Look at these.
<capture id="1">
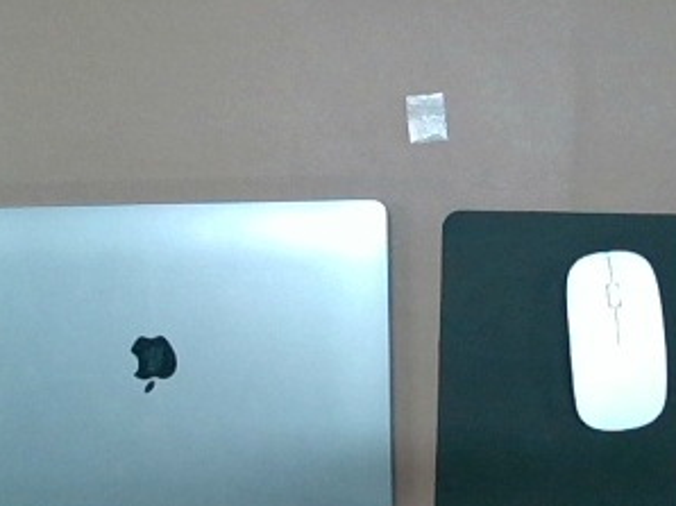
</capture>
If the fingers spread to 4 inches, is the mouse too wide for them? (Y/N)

N

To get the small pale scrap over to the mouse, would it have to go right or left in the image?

Right

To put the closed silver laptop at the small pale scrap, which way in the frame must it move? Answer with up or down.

Up

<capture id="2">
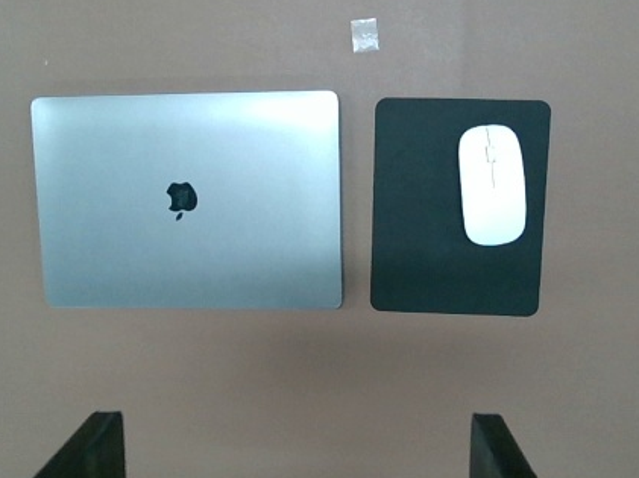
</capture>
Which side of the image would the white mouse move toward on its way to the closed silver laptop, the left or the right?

Left

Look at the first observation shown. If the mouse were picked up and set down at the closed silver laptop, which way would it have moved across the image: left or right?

Left

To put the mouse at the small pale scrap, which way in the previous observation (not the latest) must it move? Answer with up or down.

Up

